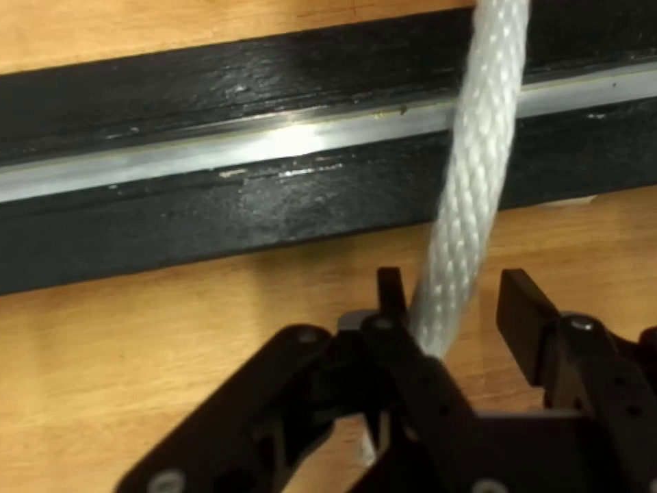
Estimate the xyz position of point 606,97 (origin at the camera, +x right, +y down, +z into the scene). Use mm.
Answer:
(90, -49, 158)

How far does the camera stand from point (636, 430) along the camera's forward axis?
78 mm

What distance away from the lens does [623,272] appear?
20.2 cm

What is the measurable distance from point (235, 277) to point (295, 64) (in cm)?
9.0

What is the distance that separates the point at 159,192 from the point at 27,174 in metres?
0.041

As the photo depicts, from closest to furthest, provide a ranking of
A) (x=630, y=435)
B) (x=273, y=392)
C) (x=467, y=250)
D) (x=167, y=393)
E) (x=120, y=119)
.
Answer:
(x=630, y=435)
(x=273, y=392)
(x=467, y=250)
(x=120, y=119)
(x=167, y=393)

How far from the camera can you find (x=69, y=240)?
0.157 m

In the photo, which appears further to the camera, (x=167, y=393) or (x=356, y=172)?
(x=167, y=393)

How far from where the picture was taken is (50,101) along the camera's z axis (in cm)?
16.3

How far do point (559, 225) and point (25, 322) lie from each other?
0.730ft

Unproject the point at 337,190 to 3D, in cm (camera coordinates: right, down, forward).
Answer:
(0.3, -1.8, 15.6)

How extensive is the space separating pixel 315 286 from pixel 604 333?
11.5 cm

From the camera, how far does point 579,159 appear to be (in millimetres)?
155

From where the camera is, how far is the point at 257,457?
0.087m

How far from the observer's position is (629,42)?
0.159 meters

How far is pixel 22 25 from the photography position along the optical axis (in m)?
0.229

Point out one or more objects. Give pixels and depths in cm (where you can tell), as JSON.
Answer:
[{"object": "rope", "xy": [482, 130]}, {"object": "groove", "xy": [164, 161], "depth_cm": 16.1}]

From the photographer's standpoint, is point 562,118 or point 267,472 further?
point 562,118
